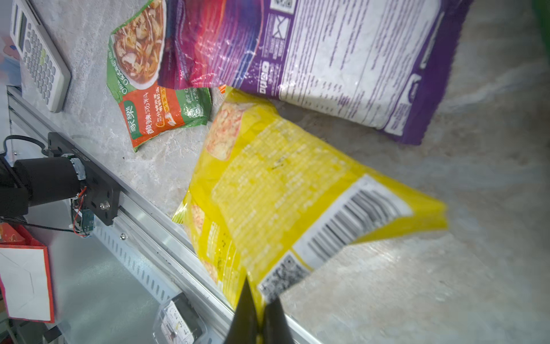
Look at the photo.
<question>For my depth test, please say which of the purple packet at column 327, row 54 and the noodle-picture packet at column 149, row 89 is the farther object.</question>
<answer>noodle-picture packet</answer>
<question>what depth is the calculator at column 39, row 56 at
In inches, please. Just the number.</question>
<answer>11.8</answer>
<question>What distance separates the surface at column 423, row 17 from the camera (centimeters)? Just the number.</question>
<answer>8.9</answer>
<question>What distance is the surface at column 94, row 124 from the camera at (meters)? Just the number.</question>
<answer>0.285</answer>
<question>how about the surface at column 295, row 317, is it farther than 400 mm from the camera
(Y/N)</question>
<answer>N</answer>
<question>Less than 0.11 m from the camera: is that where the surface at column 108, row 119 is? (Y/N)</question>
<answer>N</answer>
